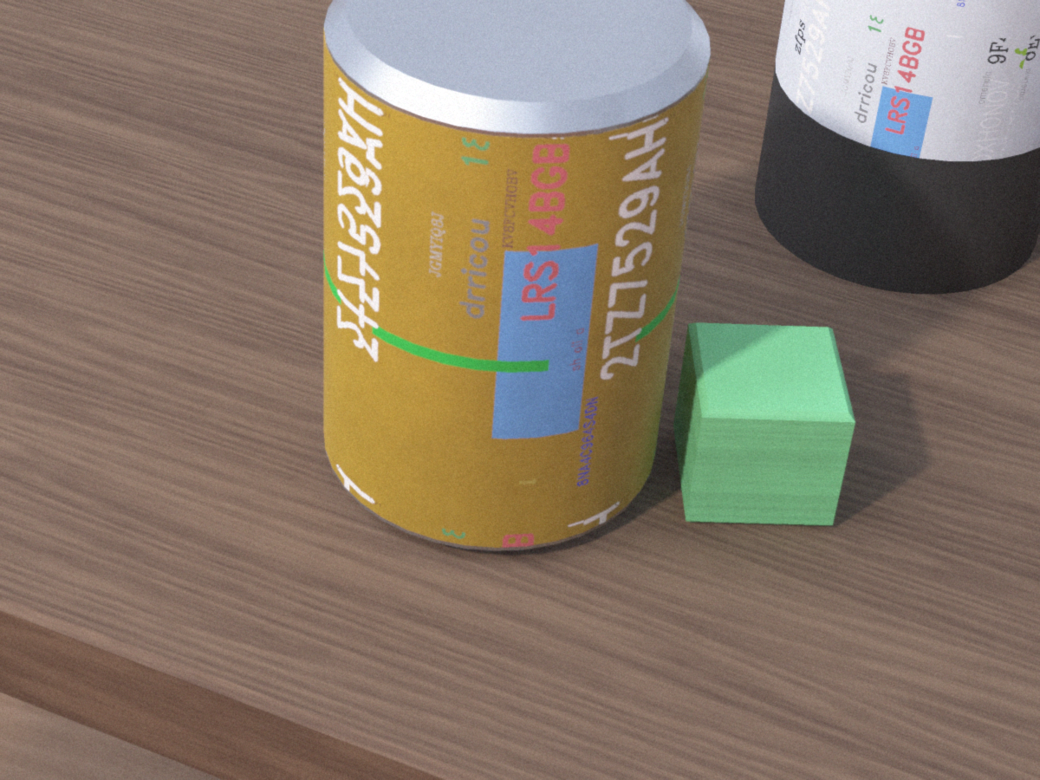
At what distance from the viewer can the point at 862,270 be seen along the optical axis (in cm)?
50.1

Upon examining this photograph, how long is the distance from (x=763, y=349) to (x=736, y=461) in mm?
26

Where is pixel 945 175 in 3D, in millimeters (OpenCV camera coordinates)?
(104, -52, 479)

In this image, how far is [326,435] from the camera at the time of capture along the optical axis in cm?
43.0

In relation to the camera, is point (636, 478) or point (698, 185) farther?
point (698, 185)

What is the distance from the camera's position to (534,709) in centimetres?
38.5

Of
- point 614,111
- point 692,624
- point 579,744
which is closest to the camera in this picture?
point 614,111

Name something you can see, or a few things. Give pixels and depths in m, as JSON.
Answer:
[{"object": "cube", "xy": [762, 424], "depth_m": 0.411}]

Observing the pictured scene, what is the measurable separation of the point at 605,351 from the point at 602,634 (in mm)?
59

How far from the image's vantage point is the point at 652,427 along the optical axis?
42.1 cm

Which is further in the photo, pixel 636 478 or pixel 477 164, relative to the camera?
pixel 636 478

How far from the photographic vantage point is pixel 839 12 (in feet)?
1.533

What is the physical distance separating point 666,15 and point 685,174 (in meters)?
0.031

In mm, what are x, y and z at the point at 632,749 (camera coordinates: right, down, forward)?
(22, 69, 379)

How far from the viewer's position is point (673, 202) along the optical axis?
37.9 centimetres

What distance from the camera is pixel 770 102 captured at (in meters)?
0.511

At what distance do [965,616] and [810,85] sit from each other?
0.144 meters

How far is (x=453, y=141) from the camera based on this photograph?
0.352 meters
